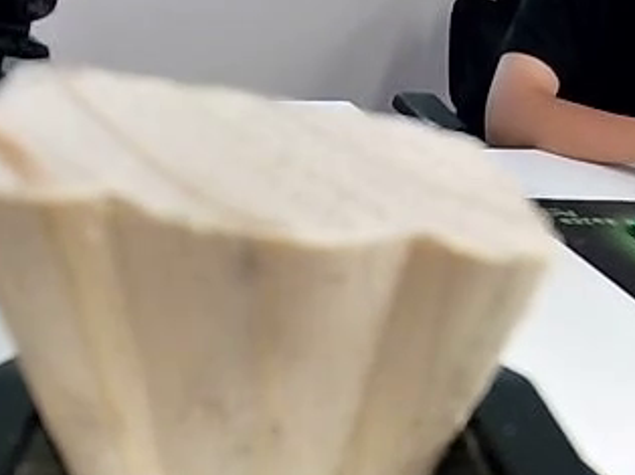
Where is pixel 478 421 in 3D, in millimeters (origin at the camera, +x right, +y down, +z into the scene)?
(17, 19, 65)

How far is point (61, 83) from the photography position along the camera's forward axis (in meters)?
0.065

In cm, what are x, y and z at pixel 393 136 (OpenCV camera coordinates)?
(0.8, -1.0, 7.0)

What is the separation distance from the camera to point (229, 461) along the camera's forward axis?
0.061 meters

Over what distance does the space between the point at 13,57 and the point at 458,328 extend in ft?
1.186

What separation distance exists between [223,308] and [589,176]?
80.3 cm

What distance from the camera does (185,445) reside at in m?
0.060

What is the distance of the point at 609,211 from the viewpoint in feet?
2.279

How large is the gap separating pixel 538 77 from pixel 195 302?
925mm

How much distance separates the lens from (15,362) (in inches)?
2.63

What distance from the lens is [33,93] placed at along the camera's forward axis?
0.063 metres

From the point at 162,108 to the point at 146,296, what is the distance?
0.074 ft

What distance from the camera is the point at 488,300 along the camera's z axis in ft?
0.191

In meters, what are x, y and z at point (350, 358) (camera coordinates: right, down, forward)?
(0.003, 0.011, 0.057)

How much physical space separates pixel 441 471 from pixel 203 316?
3.5 centimetres

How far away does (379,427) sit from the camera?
6.2 cm

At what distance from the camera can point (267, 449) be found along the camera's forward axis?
0.199 ft
